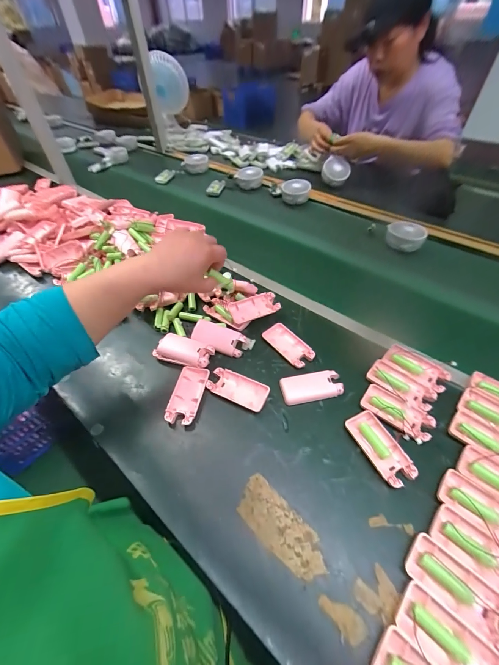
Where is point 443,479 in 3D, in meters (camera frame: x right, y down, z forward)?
(0.241, 0.183, 0.350)

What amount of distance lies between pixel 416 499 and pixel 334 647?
174 millimetres

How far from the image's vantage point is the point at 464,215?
3.004ft

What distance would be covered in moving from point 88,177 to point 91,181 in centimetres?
1.9

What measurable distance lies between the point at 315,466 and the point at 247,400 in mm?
130

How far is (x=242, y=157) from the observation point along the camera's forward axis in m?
1.105

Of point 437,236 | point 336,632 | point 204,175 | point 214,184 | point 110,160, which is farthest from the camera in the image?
point 110,160

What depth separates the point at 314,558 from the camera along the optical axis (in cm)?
31.1

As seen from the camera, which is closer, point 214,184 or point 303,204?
point 303,204

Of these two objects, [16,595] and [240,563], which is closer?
[16,595]

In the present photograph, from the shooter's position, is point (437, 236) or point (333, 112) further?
point (333, 112)

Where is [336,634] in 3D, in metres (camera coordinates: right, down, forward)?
(0.084, 0.292, 0.271)

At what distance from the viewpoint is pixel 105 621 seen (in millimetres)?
182

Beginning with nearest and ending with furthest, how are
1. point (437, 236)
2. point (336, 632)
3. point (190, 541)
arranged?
1. point (336, 632)
2. point (190, 541)
3. point (437, 236)

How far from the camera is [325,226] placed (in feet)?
2.607

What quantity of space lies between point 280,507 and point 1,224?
0.948m

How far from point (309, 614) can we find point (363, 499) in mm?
129

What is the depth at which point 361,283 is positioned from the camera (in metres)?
0.656

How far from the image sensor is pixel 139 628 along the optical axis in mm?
196

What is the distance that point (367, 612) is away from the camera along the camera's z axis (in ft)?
0.928

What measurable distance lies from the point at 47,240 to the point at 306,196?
71.4 centimetres

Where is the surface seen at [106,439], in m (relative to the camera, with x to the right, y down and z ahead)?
(-0.207, 0.155, 0.406)

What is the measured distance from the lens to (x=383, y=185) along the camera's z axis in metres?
0.865
